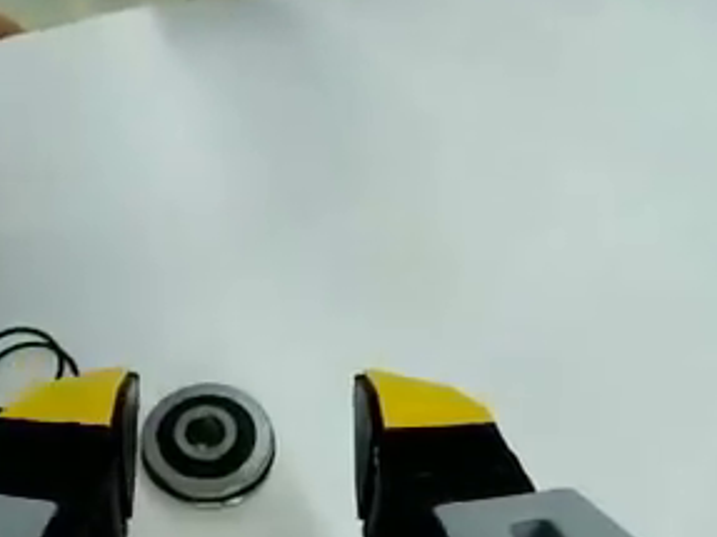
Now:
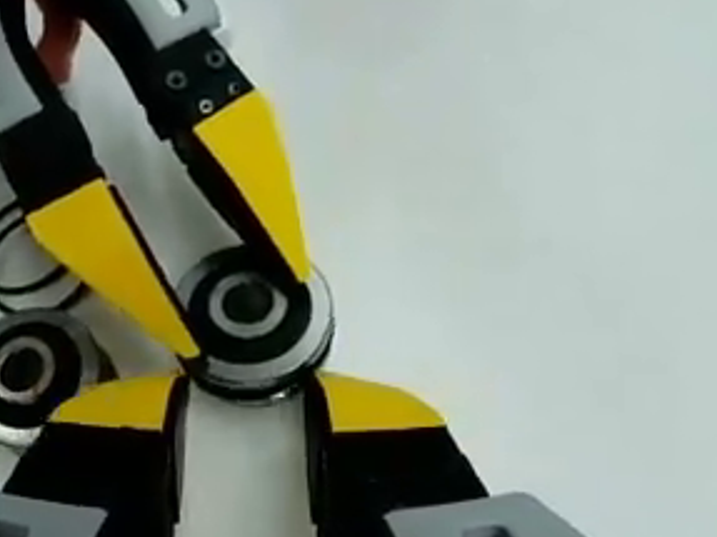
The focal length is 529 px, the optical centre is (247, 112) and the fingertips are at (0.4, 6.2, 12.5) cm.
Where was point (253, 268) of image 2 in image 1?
[212, 403]
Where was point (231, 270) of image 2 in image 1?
[193, 405]
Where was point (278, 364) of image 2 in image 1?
[230, 480]
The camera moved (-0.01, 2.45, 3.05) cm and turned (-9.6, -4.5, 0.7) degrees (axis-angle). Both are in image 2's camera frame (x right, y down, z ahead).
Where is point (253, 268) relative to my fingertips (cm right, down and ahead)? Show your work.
In image 1: (212, 403)
Lens distortion: too large to triangulate
Depth by eye ≈ 13.4 cm
Right of the camera ≈ 0.2 cm
Down from the camera ≈ 4.1 cm
Offset = (right, down, depth) - fingertips = (0.2, 4.1, 13.4) - (0.4, 6.2, 12.5) = (-0.2, -2.1, 0.9) cm
Is that point where the fingertips would close? no
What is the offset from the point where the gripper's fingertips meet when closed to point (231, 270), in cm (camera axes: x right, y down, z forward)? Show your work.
In image 1: (193, 405)
Lens distortion: too large to triangulate
Depth by eye ≈ 13.5 cm
Right of the camera ≈ -0.4 cm
Down from the camera ≈ 4.2 cm
Offset = (right, down, depth) - fingertips = (-0.4, 4.2, 13.5) - (0.4, 6.2, 12.5) = (-0.8, -2.0, 1.0) cm
Is that point where the fingertips would close? no
